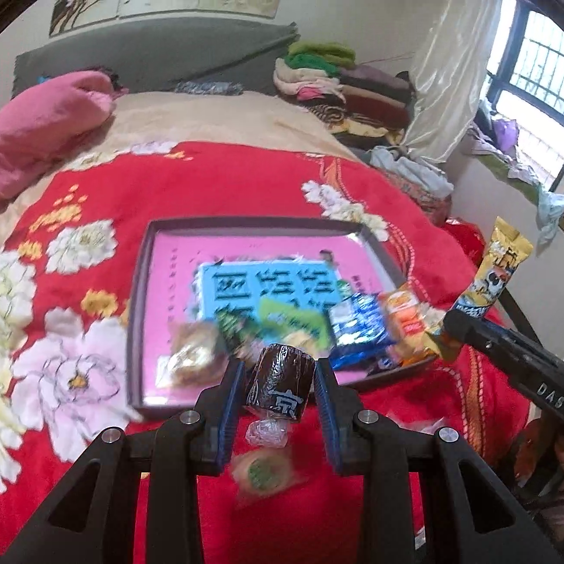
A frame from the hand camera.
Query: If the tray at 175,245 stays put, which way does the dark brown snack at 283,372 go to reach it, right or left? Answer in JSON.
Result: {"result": "left"}
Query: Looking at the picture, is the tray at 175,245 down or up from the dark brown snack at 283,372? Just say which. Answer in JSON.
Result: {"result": "up"}
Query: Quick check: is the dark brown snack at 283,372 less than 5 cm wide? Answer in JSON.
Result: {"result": true}
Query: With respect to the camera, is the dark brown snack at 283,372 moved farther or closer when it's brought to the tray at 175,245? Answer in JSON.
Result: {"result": "farther"}
